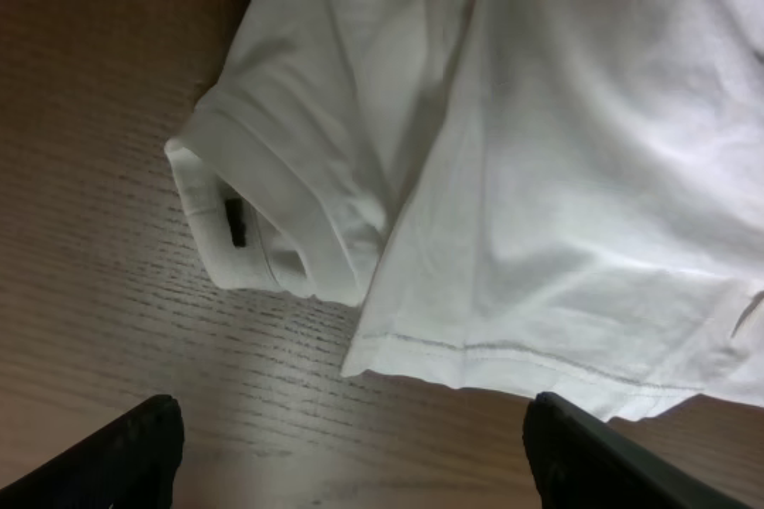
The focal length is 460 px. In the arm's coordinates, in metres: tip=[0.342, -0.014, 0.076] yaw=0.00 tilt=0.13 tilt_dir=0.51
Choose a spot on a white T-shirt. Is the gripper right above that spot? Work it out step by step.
White T-shirt: at (573, 132)
Spot straight below the gripper: (330, 267)
Error right in the picture ≈ 0.085 m
Error up in the picture ≈ 0.047 m
Picture right, in the arm's axes = (cos(yaw), sin(yaw)) = (cos(0.00), sin(0.00)) = (1.000, 0.000)
Picture up, in the arm's axes = (-sin(yaw), cos(yaw)) = (0.000, 1.000)
Move = error right · picture right + error up · picture up = 0.085 · (1.000, 0.000) + 0.047 · (0.000, 1.000) = (0.085, 0.047) m
New position = tip + move = (0.342, -0.014) + (0.085, 0.047) = (0.427, 0.033) m
Length of the move = √(0.085² + 0.047²) = 0.097 m
Lined up (within 0.02 m)? 0.097 ≥ 0.02, so no
